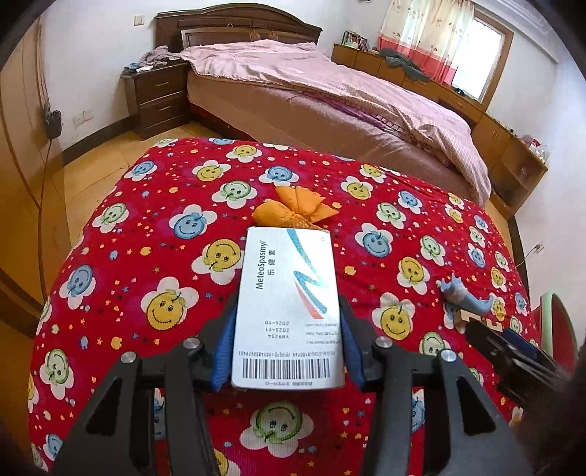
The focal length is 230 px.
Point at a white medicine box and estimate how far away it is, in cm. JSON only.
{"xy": [288, 308], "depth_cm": 10.2}
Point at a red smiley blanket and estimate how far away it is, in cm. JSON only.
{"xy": [147, 227], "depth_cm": 16.3}
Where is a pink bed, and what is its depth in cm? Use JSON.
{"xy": [330, 95], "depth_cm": 80.0}
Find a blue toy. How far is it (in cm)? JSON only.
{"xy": [462, 297], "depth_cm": 15.2}
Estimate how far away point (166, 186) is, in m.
0.197
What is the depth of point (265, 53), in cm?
131.9
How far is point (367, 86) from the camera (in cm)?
109.6
